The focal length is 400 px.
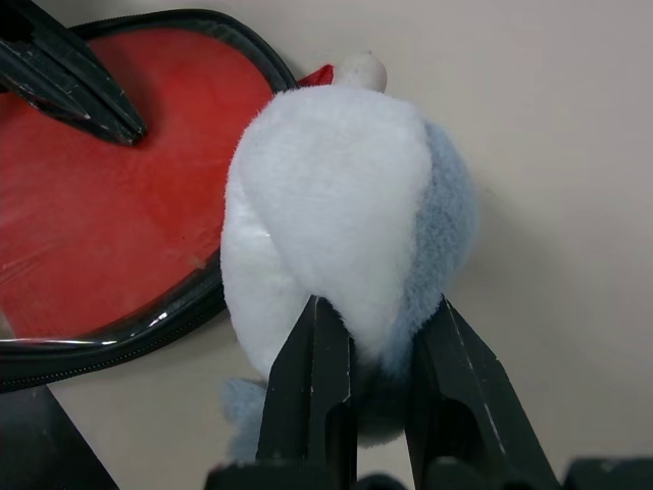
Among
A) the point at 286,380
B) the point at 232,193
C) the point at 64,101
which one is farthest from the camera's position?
the point at 64,101

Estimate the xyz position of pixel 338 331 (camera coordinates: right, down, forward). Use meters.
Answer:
(0.003, 0.014, 0.066)

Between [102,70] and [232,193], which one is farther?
[102,70]

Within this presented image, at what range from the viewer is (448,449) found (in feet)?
0.21

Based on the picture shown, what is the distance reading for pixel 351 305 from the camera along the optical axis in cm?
6.6

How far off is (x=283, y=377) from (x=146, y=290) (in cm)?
11.8

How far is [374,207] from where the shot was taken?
0.213 ft

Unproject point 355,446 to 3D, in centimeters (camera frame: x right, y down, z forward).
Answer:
(0.5, 3.2, 6.4)

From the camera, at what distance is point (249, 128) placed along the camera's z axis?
0.290 feet

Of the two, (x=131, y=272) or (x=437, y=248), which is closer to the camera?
(x=437, y=248)

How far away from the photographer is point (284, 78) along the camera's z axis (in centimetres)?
19.1

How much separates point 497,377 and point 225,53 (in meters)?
0.20

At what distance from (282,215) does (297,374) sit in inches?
1.10

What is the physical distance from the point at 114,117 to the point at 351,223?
5.89 inches

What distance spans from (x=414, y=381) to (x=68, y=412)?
0.15 metres

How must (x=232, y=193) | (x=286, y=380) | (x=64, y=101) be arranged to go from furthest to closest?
(x=64, y=101) → (x=232, y=193) → (x=286, y=380)

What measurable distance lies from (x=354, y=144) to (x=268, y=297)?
0.04 m

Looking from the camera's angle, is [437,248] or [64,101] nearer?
[437,248]

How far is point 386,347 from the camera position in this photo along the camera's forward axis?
2.60 inches

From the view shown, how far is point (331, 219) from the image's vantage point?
0.07 meters

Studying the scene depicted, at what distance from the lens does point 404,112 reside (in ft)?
0.24

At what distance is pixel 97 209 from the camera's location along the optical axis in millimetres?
174

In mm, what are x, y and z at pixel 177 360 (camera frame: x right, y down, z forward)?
(-58, 47, 163)
